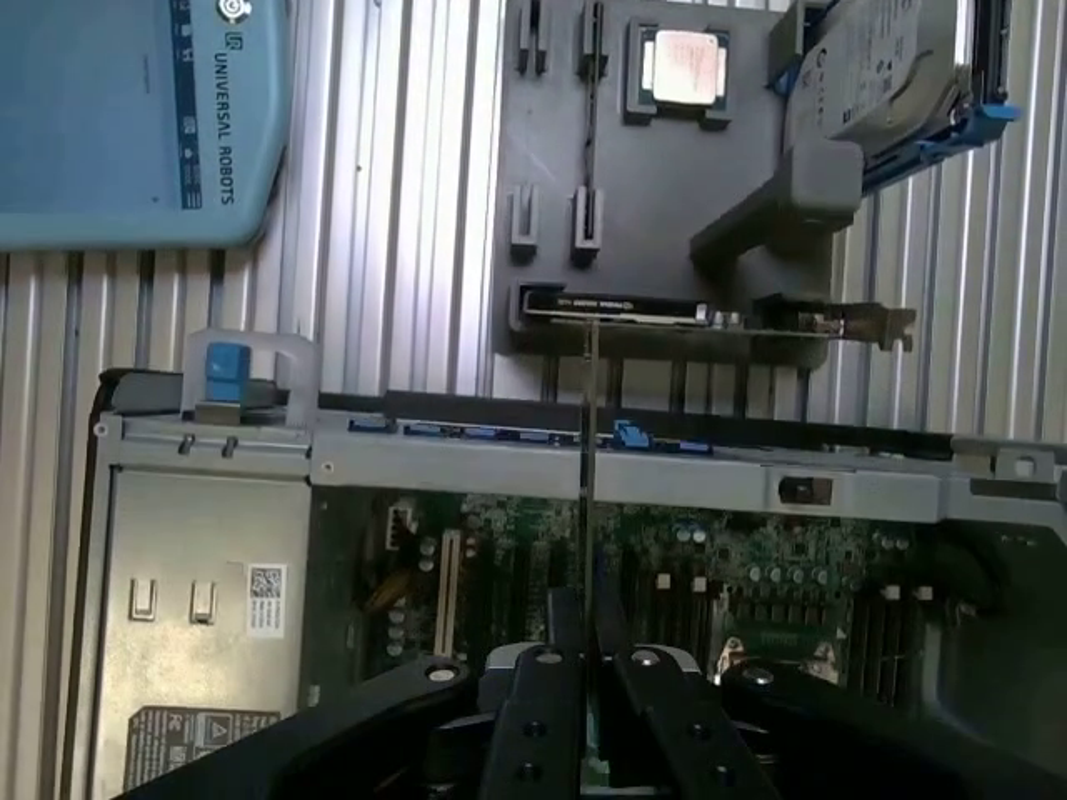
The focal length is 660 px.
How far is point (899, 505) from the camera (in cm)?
23.6
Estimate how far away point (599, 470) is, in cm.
22.8
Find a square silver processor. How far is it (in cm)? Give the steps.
Position in the image: (684, 70)
Opposite edges: (642, 65), (725, 70)
Apparent span = √((725 - 642)² + (70 - 65)²) = 83 px
True span ≈ 5.0 cm
Depth = focal length · true span / apparent span = 660 · 5.0 / 83 = 39.8 cm
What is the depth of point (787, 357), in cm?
40.8
